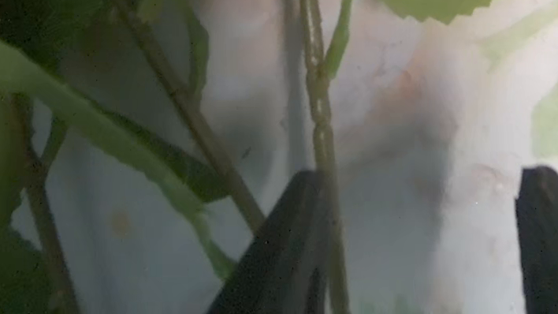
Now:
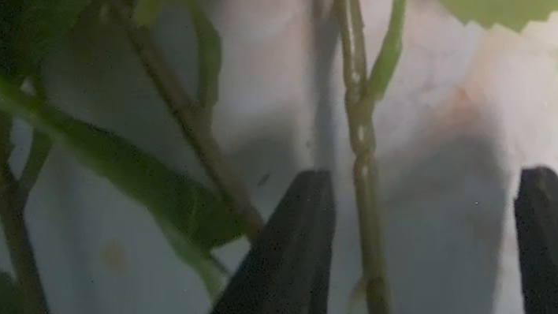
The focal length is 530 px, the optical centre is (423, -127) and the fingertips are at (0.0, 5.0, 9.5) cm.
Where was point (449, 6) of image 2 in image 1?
[390, 4]
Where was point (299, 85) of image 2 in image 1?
[275, 74]
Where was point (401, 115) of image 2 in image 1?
[358, 95]
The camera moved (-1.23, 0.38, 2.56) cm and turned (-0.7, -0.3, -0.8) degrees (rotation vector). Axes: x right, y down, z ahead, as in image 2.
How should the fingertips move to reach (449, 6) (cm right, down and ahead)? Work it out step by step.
Same point in image 1: (390, 4)
Lens distortion: small
With the camera's turn undone = (390, 4) rotated by (0.7, 0.3, 0.8) degrees = (391, -3)
Disparity in x = 391 - 449 = -58 px
Pixels from centre = 391 - 423 = -32 px
Depth = (focal length · move right - pixels from centre · move ahead) / disparity = (530 · (-1.23) - (-32) · 2.56) / (-58) = (-651.9 - (-81.92)) / (-58) = -569.98 / (-58) = 9.8 cm
Right of the camera ≈ 0.5 cm
Down from the camera ≈ 2.3 cm
Offset = (right, down, depth) - fingertips = (0.5, 2.3, 9.8) - (0.0, 5.0, 9.5) = (0.5, -2.7, 0.3) cm
Is that point where the fingertips would close? no
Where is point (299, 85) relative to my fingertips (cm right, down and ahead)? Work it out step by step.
Same point in image 1: (275, 74)
Lens distortion: small
With the camera's turn undone = (275, 74) rotated by (0.7, 0.3, 0.8) degrees = (276, 64)
Disparity in x = 276 - 299 = -23 px
Pixels from centre = 276 - 423 = -147 px
Depth = (focal length · move right - pixels from centre · move ahead) / disparity = (530 · (-1.23) - (-147) · 2.56) / (-23) = (-651.9 - (-376.32)) / (-23) = -275.58 / (-23) = 12.0 cm
Right of the camera ≈ -2.8 cm
Down from the camera ≈ 4.5 cm
Offset = (right, down, depth) - fingertips = (-2.8, 4.5, 12.0) - (0.0, 5.0, 9.5) = (-2.8, -0.5, 2.5) cm
Is that point where the fingertips would close? no
